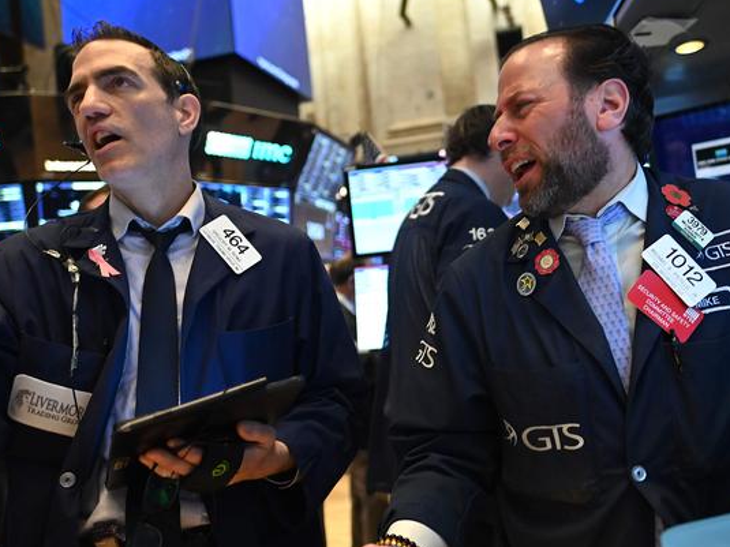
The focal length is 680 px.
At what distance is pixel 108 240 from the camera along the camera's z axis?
1.50 meters

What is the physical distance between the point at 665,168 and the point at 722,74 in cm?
107

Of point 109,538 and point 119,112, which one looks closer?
point 109,538

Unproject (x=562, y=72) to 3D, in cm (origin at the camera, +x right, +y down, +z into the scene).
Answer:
(45, -46, 156)

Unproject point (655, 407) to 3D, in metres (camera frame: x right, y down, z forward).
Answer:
(0.54, 0.25, 1.27)

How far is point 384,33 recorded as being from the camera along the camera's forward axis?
32.9 ft

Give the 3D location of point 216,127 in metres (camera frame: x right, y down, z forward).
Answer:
(-1.17, -1.15, 5.36)

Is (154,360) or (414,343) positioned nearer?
(154,360)

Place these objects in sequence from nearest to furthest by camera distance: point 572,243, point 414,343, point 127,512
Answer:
point 127,512
point 572,243
point 414,343

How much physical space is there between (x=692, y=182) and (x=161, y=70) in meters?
1.30

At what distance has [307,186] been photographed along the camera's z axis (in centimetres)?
618

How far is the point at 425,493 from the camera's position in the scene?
128 cm

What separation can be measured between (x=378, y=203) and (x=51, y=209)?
2610 millimetres

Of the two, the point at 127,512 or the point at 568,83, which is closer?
the point at 127,512

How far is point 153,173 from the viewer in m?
1.59

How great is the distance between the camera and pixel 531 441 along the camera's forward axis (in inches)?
52.4

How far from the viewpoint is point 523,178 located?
1.56m

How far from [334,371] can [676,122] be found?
2.27 m

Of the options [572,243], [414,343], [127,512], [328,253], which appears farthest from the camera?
[328,253]

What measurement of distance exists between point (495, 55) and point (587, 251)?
8664mm

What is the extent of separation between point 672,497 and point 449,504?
40 cm

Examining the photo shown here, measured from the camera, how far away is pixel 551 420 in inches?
51.7

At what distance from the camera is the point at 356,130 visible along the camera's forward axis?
397 inches
